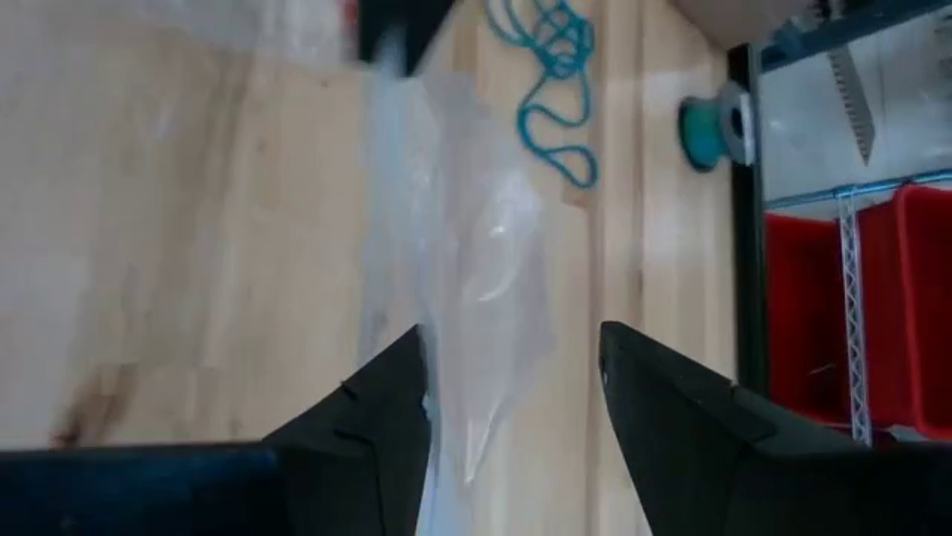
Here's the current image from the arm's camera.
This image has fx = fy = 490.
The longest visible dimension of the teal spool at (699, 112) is 6.0 centimeters.
